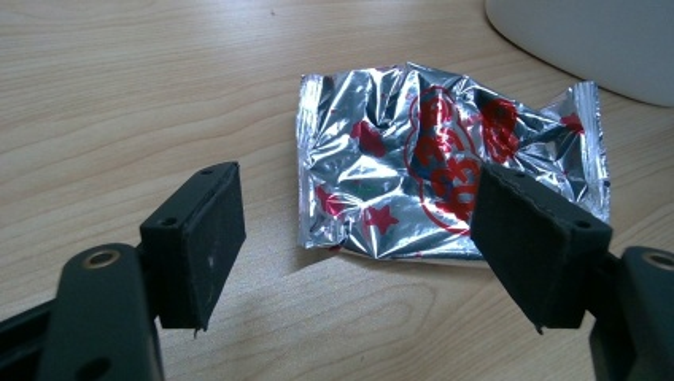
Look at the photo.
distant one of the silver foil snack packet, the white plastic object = the white plastic object
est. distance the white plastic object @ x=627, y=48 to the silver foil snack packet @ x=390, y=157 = 0.19m
